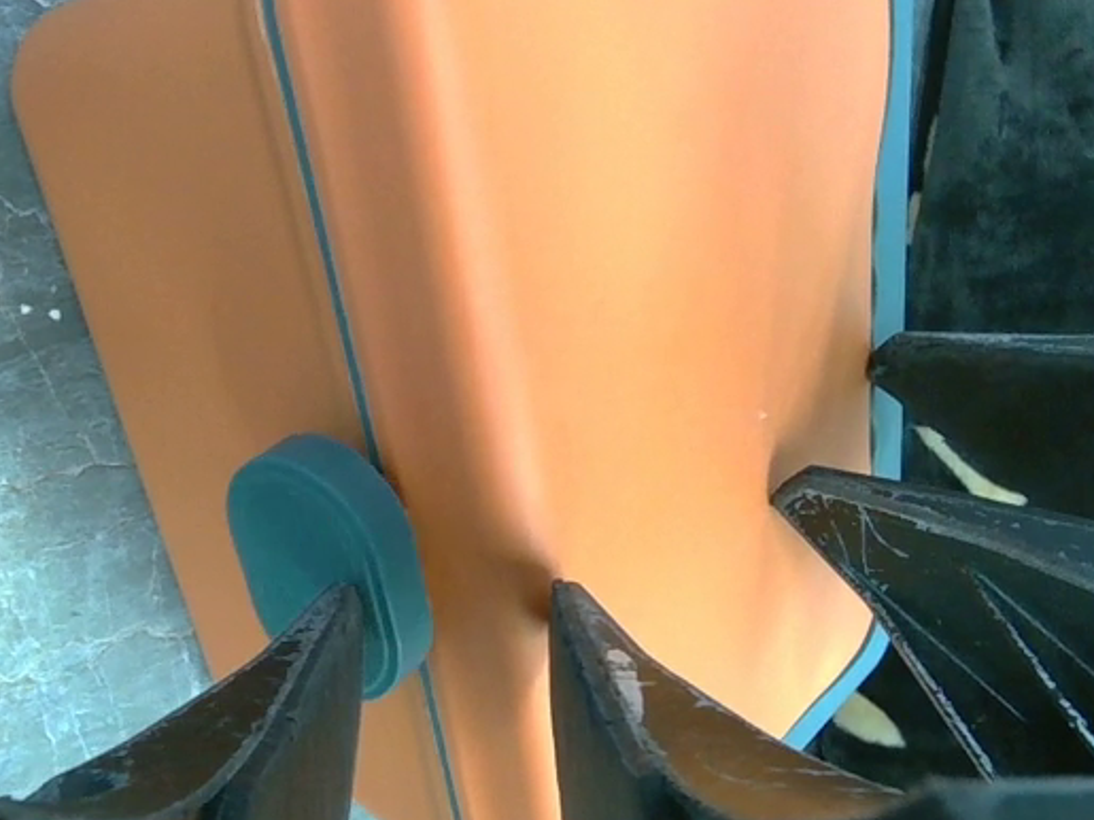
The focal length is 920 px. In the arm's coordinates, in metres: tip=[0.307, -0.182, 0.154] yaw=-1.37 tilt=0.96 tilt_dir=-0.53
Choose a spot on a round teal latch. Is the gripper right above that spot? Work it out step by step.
Round teal latch: at (321, 530)
Spot straight below the gripper: (443, 596)
Offset right in the image ≈ -0.012 m
Offset up in the image ≈ 0.011 m
Image right, in the arm's axes = (cos(yaw), sin(yaw)) = (cos(-1.37), sin(-1.37)) = (0.199, -0.980)
Image up, in the arm's axes = (-sin(yaw), cos(yaw)) = (0.980, 0.199)
Move = offset right × image right + offset up × image up = -0.012 × (0.199, -0.980) + 0.011 × (0.980, 0.199) = (0.008, 0.014) m
Goal = tip + move = (0.307, -0.182) + (0.008, 0.014) = (0.315, -0.168) m
Length of the move = √(0.008² + 0.014²) = 0.016 m
Lined up (within 0.02 m)? 0.016 < 0.02, so yes
